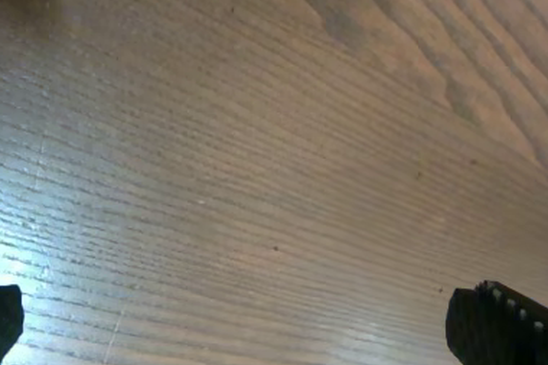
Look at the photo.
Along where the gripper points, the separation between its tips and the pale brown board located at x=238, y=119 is 0.100 m.
